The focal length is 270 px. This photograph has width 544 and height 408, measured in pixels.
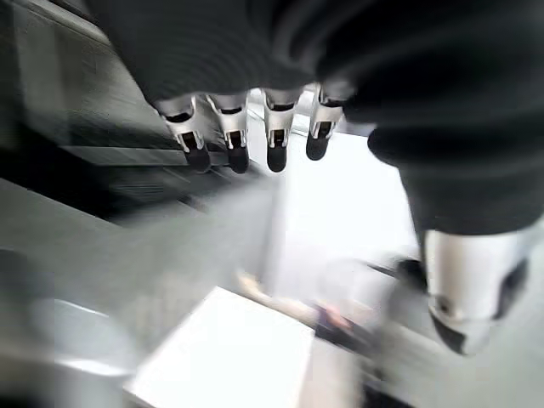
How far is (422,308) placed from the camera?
210 mm

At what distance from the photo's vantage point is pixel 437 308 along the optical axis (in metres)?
0.148

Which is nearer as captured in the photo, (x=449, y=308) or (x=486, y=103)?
(x=486, y=103)

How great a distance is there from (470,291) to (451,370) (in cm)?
20.3

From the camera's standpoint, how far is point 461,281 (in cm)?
12.1

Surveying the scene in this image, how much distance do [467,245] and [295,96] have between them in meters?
0.085

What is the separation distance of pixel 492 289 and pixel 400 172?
0.315 ft

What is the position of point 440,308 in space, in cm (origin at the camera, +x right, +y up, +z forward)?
(8.7, -4.7, 14.6)

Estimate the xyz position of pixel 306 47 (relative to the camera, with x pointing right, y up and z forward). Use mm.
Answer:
(5, 32, 49)

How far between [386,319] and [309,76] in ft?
0.773

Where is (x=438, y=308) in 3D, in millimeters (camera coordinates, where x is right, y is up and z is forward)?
(86, -48, 147)

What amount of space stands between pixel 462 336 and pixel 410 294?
2.34 inches

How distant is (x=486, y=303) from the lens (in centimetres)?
12.7

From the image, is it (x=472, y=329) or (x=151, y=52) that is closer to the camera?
(x=151, y=52)

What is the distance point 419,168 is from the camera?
0.056m

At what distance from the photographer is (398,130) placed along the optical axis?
0.173 ft

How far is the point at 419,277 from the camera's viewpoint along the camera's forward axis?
8.12 inches

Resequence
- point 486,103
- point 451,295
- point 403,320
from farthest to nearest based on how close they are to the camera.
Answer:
point 403,320 → point 451,295 → point 486,103

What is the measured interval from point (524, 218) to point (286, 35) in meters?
0.061

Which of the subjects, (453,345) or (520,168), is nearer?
(520,168)

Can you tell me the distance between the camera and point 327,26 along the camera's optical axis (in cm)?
4.4

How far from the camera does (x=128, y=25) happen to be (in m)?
0.049

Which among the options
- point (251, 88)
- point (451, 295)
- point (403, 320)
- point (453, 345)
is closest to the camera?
point (251, 88)
